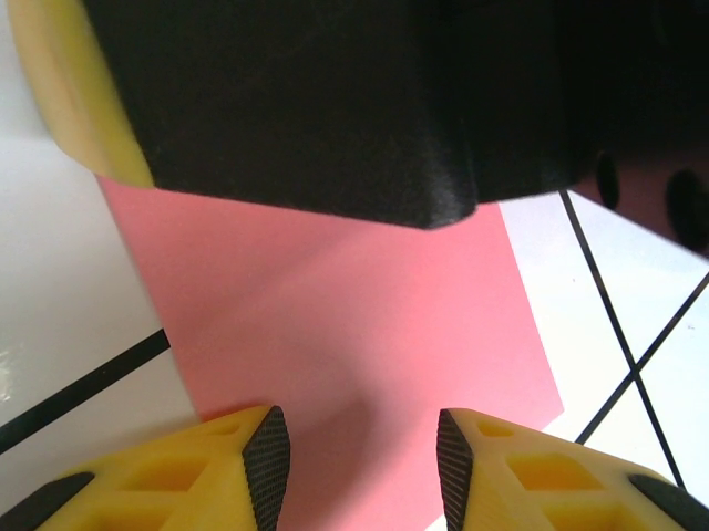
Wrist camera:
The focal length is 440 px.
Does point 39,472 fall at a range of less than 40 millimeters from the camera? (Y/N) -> N
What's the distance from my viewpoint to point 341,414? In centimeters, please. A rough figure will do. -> 10 centimeters
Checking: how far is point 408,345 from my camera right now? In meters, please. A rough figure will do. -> 0.11 meters
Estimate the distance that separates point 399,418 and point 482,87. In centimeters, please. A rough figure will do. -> 9 centimeters
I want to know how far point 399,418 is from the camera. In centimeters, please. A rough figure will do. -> 11 centimeters
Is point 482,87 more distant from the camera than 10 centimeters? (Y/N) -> N
